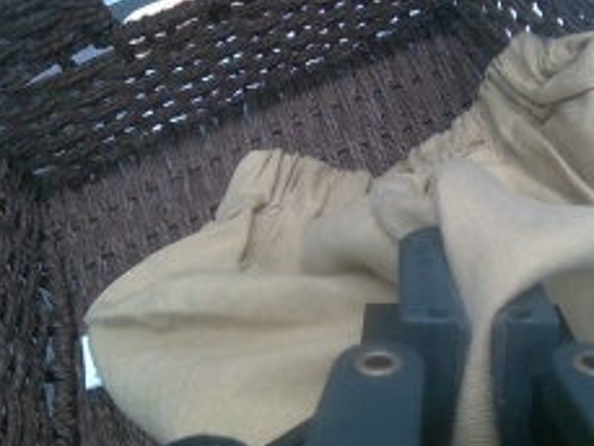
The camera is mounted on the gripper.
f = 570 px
Which one is deeper in the image, point (x=53, y=16) or point (x=421, y=3)? -> point (x=421, y=3)
Is it point (x=530, y=281) or point (x=27, y=403) that's closer to the camera? -> point (x=530, y=281)
Roughly how far is point (x=421, y=3) from point (x=543, y=299) in the actual scene? -> 0.266m
Depth check: is point (x=543, y=299) in front of point (x=408, y=107) from the camera's point of view? (yes/no) -> yes
Camera distance of point (x=452, y=426)? -> 0.078m
how far is it point (x=452, y=426) to point (x=408, y=107) -> 0.240m
Point (x=27, y=403) is how far from point (x=530, y=281)? -> 0.224m
